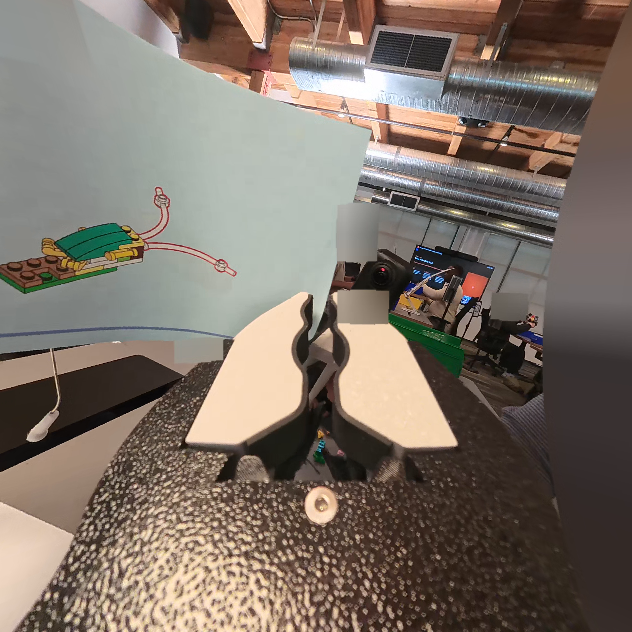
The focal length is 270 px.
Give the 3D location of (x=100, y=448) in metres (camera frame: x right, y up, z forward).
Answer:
(-0.212, -0.131, 0.270)

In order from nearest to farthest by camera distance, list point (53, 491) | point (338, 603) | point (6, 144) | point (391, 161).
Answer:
point (338, 603) → point (6, 144) → point (53, 491) → point (391, 161)

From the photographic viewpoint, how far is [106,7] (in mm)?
2830

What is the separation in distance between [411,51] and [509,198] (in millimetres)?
3649

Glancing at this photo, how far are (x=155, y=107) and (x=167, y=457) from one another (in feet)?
0.431

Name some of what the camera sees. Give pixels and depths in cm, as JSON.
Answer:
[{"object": "blue instruction page", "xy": [176, 159], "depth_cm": 11.7}]

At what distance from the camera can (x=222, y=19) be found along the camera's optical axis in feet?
11.170

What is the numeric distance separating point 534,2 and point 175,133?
3780mm

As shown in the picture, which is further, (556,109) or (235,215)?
(556,109)

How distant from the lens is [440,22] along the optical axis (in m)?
2.645

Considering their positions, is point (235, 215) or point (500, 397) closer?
point (235, 215)

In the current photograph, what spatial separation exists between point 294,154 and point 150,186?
65 millimetres

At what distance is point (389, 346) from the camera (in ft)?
0.304

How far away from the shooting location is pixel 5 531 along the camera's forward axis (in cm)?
18.6

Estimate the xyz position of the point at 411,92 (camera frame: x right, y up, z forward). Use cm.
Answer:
(85.7, 200.0, 243.0)

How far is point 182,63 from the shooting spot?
0.111 m

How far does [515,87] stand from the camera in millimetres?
2160

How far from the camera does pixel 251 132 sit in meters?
0.123
